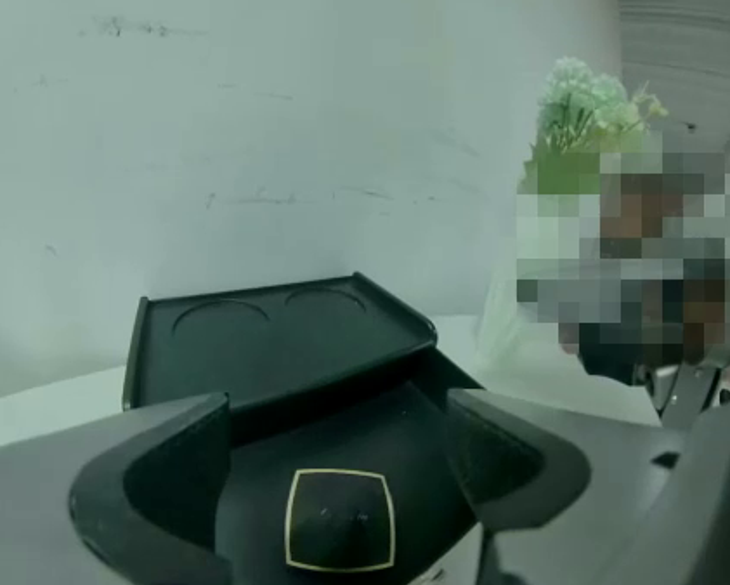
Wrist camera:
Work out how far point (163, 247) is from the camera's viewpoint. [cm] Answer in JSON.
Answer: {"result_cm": 20.3}
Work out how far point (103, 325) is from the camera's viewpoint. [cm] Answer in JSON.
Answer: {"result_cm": 19.2}
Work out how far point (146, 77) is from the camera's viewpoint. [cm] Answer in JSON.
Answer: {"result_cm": 13.1}
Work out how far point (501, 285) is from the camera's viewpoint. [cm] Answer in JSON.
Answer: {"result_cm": 31.1}
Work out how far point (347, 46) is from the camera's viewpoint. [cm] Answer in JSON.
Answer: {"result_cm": 20.9}
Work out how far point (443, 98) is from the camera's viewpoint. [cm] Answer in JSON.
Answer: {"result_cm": 30.4}
